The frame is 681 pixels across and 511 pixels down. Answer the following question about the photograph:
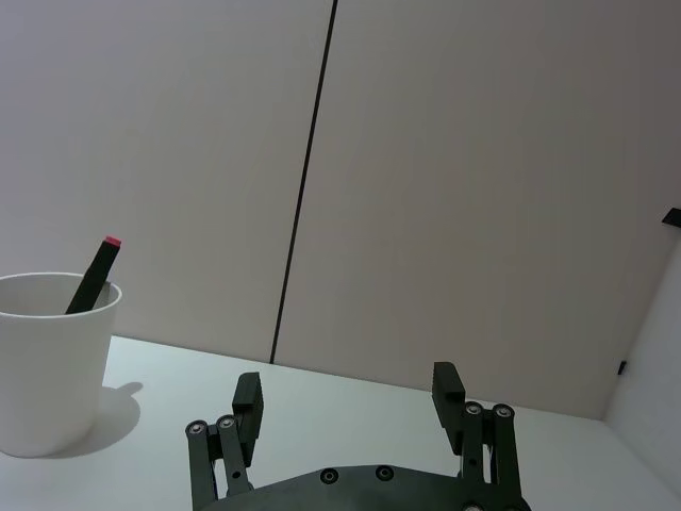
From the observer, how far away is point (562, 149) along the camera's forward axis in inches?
16.53

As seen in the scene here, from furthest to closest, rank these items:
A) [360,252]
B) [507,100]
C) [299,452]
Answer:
[360,252] → [507,100] → [299,452]

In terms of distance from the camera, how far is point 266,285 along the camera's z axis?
48.0 centimetres

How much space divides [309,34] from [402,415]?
0.394 m

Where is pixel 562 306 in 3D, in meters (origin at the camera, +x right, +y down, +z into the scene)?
(0.259, 0.058, 0.479)

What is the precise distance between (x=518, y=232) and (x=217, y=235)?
327mm

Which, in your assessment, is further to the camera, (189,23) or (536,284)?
(536,284)

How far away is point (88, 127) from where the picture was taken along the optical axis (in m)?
0.421

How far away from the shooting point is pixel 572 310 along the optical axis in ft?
1.579

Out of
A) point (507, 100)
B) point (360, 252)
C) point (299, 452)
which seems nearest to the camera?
point (299, 452)

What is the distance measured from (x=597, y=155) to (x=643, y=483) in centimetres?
33.4

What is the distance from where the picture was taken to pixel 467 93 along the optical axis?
405mm

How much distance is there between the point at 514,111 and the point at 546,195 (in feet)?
0.310

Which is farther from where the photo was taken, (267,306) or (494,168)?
(267,306)

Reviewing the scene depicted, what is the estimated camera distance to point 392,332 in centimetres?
49.6

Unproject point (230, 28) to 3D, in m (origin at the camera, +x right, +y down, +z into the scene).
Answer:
(-0.100, -0.213, 0.389)

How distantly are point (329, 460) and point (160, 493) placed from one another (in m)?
0.137

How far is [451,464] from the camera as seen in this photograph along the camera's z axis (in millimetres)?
389

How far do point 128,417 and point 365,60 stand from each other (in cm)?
39.0

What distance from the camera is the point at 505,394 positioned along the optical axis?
20.53 inches

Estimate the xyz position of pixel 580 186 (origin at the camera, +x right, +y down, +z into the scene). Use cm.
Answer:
(25.2, -7.2, 43.2)

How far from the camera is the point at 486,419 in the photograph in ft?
0.441

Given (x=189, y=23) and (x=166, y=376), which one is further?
(x=166, y=376)
